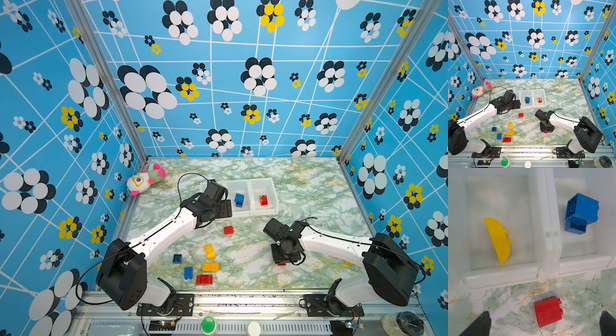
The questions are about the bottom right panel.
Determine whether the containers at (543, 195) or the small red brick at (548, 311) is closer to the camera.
The containers
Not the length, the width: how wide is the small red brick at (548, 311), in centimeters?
4.0 centimeters
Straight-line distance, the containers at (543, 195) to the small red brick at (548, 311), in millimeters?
163 millimeters
